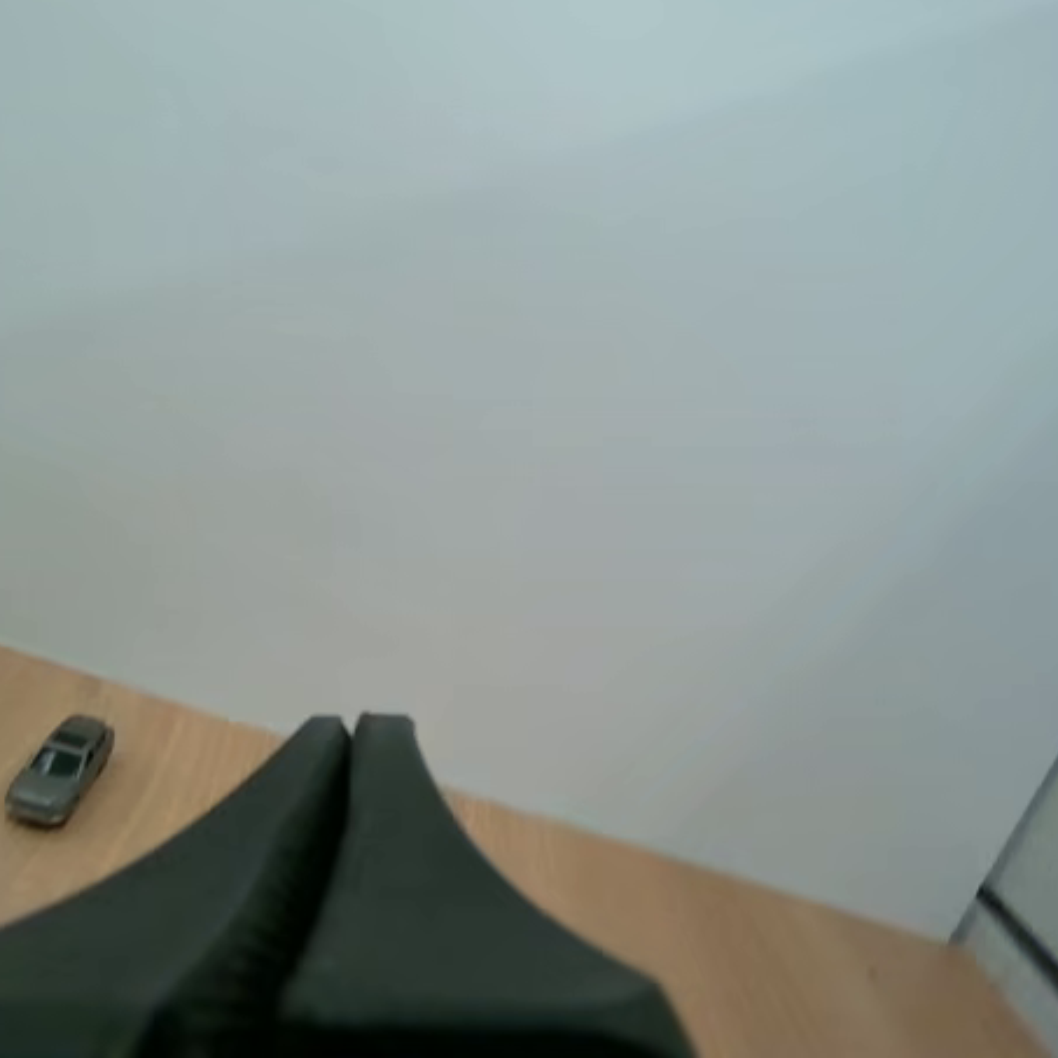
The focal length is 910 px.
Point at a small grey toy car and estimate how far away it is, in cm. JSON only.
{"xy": [45, 790], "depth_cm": 36.9}
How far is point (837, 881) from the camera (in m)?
0.543
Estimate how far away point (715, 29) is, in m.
0.415
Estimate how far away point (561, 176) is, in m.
0.427
